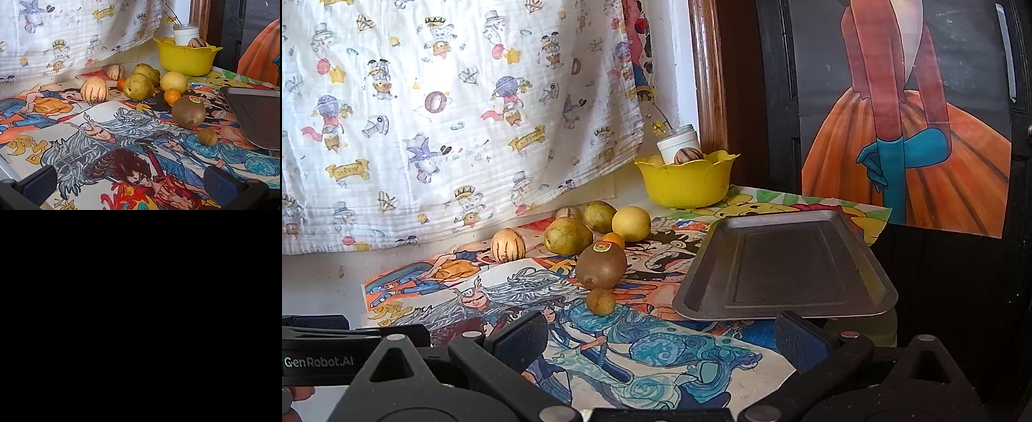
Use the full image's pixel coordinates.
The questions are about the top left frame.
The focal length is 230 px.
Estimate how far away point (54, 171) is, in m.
0.127
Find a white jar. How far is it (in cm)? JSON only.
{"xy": [186, 33], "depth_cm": 63.8}
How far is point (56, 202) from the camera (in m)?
0.178
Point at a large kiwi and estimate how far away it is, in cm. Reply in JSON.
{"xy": [188, 112], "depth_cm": 35.0}
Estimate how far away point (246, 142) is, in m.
0.337
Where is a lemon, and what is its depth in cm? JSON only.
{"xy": [174, 82], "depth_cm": 49.9}
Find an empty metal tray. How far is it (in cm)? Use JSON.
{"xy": [277, 118], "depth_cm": 41.6}
